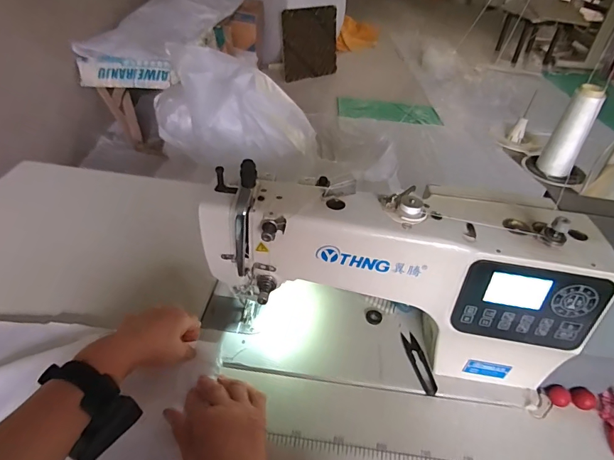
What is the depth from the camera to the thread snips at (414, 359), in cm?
56.9
